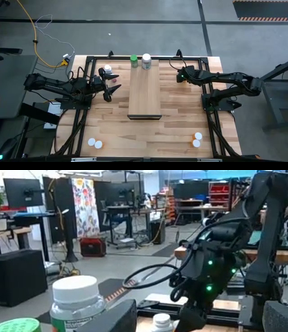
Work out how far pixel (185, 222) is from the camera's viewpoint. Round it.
5.5 metres
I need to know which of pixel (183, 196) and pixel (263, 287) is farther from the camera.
pixel (183, 196)
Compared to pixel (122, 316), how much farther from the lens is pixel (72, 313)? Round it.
0.2 metres
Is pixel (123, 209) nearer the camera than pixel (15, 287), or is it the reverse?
pixel (15, 287)
